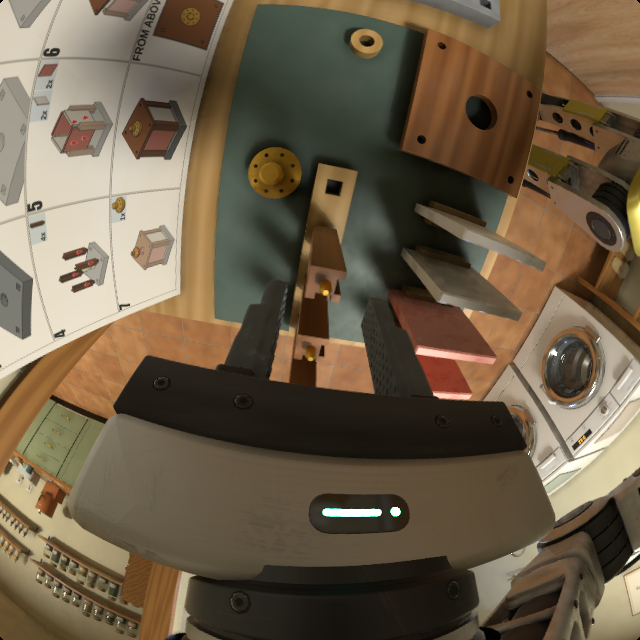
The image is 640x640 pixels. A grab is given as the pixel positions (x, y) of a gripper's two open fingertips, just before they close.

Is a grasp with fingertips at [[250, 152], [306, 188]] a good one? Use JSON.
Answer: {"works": true}

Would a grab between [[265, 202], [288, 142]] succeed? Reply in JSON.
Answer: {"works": true}

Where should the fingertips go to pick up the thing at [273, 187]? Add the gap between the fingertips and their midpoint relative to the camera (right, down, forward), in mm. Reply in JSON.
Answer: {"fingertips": [[271, 138], [281, 206]], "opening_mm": 76, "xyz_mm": [-45, -153, 251]}

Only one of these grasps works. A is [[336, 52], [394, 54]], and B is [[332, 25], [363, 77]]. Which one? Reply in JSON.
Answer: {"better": "A", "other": "slips"}

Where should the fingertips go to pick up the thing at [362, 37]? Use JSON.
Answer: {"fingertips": [[339, 37], [389, 54]]}

